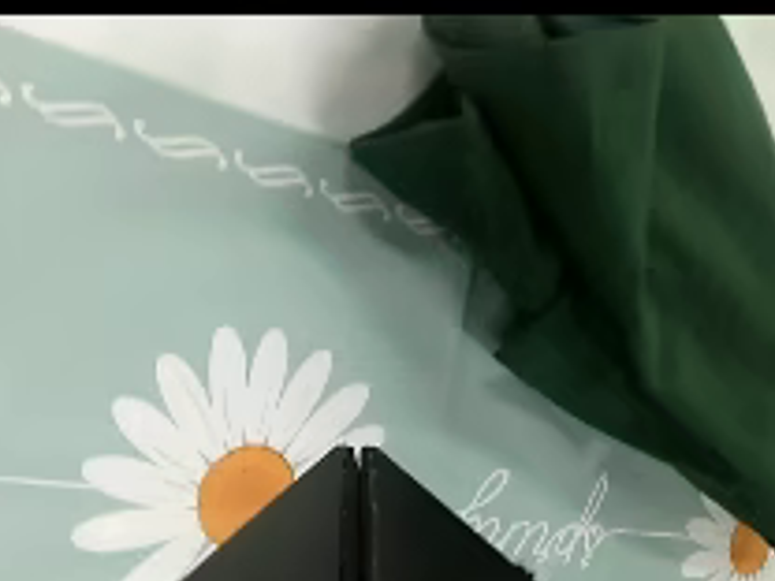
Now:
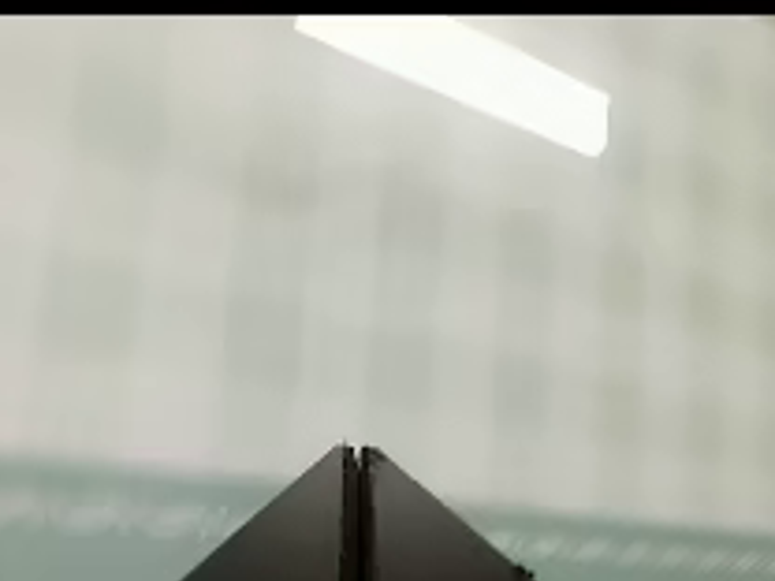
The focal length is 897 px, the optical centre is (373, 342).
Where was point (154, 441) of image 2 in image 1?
[257, 91]
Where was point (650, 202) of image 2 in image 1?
out of view
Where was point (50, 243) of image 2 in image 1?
out of view
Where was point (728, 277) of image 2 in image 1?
out of view
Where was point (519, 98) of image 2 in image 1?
out of view
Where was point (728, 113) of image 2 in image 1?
out of view
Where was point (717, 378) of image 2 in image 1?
out of view
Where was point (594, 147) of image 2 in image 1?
out of view
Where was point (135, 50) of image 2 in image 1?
out of view
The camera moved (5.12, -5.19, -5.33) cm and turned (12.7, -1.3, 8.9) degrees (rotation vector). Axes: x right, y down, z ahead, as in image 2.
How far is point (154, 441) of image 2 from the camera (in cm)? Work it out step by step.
Same point in image 1: (257, 91)
Lens distortion: small
Without the rotation = (257, 91) rotated by (-12.7, 1.3, -8.9) degrees = (260, 314)
Disparity in y = 314 - 441 = -127 px
Pixels from centre = 314 - 342 = -28 px
Depth = (focal length * move down - pixels from centre * move ahead) / disparity = (897 * (-5.19) - (-28) * (-5.33)) / (-127) = (-4655.43 - 149.24) / (-127) = -4804.67 / (-127) = 37.8 cm
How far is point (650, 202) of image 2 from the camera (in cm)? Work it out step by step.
Same point in image 1: out of view, so can't triangulate
Estimated depth: about 56.7 cm
